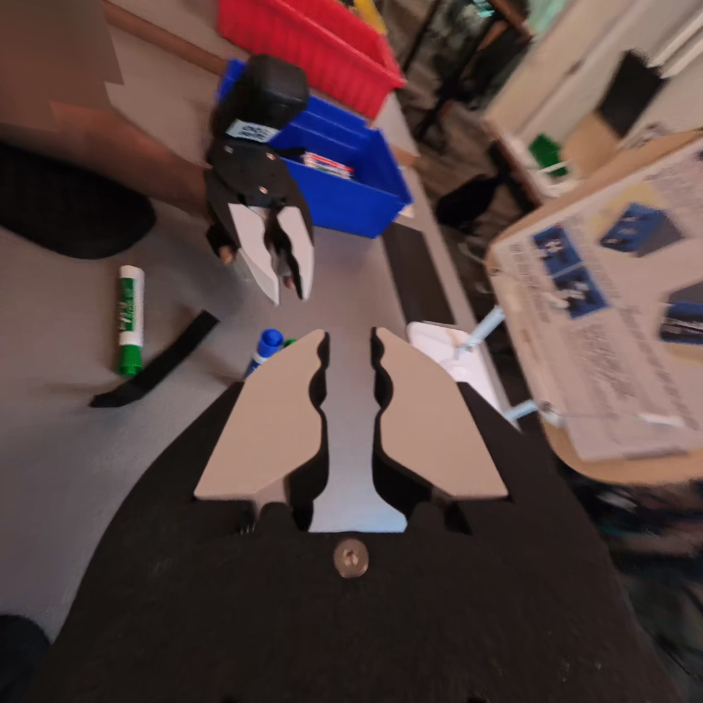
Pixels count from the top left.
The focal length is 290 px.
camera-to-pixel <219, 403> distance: 0.086m
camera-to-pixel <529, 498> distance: 0.062m
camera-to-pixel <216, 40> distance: 0.588m
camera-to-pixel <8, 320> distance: 0.258m
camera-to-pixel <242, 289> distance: 0.386m
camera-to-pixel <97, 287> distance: 0.304m
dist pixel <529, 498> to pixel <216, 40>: 0.891m
